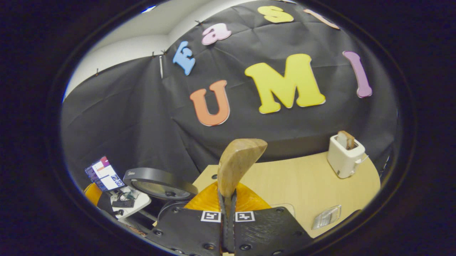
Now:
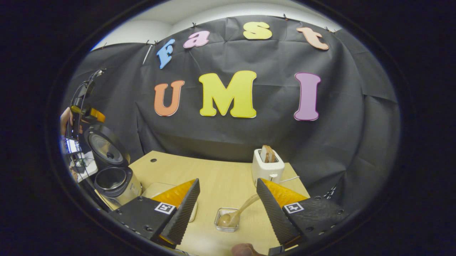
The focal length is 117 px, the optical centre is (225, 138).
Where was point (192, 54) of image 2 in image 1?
[220, 49]
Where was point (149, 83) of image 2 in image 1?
[181, 93]
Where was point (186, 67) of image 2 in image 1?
[220, 65]
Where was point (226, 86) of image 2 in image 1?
[282, 75]
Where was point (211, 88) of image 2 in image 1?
[266, 80]
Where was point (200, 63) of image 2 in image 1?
[237, 56]
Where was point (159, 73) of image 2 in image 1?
[187, 80]
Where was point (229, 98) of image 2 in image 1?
[291, 86]
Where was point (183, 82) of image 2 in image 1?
[224, 82]
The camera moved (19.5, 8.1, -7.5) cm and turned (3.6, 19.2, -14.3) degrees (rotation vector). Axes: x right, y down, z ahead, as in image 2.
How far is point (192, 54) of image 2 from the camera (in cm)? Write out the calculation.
In image 1: (220, 49)
Lens distortion: too large to triangulate
Estimated depth: about 61.2 cm
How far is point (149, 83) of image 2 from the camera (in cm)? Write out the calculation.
In image 1: (181, 93)
Lens distortion: too large to triangulate
Estimated depth: about 80.1 cm
